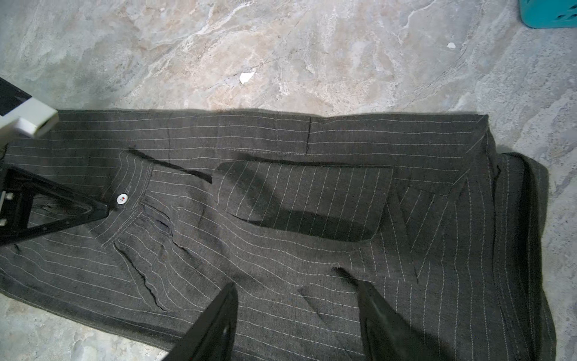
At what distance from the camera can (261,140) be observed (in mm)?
230

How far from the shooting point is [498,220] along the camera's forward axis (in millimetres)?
186

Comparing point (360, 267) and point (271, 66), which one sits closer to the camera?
point (360, 267)

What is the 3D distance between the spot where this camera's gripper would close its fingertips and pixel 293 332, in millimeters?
134

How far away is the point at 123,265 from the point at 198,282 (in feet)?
0.336

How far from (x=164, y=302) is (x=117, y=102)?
26.8 centimetres

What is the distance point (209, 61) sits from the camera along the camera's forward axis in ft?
0.919

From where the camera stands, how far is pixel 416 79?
0.756ft

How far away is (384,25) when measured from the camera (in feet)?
0.815

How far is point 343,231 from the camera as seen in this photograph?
0.201 m

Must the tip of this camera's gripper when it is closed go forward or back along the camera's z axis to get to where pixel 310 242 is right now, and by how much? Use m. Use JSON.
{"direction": "forward", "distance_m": 0.100}

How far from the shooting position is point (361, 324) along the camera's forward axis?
0.088 m

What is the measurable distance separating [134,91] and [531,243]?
0.485 meters

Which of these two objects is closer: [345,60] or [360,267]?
[360,267]

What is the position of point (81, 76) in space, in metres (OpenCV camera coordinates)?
(-0.333, -0.147, 0.314)

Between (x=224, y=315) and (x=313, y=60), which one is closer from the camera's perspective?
(x=224, y=315)

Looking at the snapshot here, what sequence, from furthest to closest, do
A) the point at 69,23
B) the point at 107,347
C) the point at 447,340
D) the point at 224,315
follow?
1. the point at 69,23
2. the point at 107,347
3. the point at 447,340
4. the point at 224,315

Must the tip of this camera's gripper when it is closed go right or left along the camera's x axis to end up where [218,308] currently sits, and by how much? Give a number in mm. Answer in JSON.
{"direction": "left", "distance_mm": 28}

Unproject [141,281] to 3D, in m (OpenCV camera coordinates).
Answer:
(-0.177, 0.111, 0.231)

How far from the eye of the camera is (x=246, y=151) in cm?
23.4

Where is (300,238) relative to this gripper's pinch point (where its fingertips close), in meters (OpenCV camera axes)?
(0.006, 0.005, 0.102)

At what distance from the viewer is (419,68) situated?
0.232 metres

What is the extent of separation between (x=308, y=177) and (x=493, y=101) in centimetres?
20.9

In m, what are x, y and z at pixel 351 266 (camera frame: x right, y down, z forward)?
(0.054, 0.082, 0.200)

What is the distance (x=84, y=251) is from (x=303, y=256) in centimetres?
27.5

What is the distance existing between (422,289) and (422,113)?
16.9 centimetres

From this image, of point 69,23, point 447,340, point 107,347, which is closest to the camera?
point 447,340
